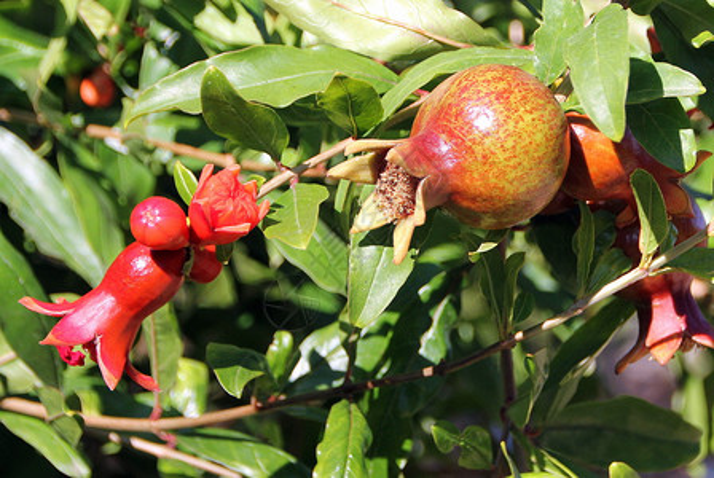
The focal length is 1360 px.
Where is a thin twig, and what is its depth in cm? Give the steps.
Location: (303, 168)
Opposite edges: (258, 193), (353, 139)
Span in the image = √((353 − 258)² + (193 − 139)²) = 109 px
Real span ≈ 3.4 cm
Depth = focal length × real span ÷ span in the image = 1360 × 3.4 ÷ 109 = 42.4 cm
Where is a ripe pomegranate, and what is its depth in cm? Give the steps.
Location: (466, 155)
Opposite edges: (357, 215), (561, 113)
Span in the image = √((561 − 357)² + (215 − 113)²) = 228 px
Real span ≈ 6.6 cm
Depth = focal length × real span ÷ span in the image = 1360 × 6.6 ÷ 228 = 39.4 cm
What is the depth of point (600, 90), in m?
0.373
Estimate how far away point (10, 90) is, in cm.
55.6
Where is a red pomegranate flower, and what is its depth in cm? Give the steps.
Location: (115, 311)
Opposite edges: (64, 360), (184, 249)
Span in the image = √((184 − 64)² + (360 − 249)²) = 163 px
Real span ≈ 5.0 cm
Depth = focal length × real span ÷ span in the image = 1360 × 5.0 ÷ 163 = 41.7 cm
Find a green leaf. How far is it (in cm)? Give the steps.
Location: (263, 77)
Opposite edges: (139, 96), (394, 74)
Span in the image = √((394 − 139)² + (96 − 74)²) = 256 px
Real span ≈ 8.3 cm
Depth = focal length × real span ÷ span in the image = 1360 × 8.3 ÷ 256 = 44.1 cm
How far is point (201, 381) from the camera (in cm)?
54.5
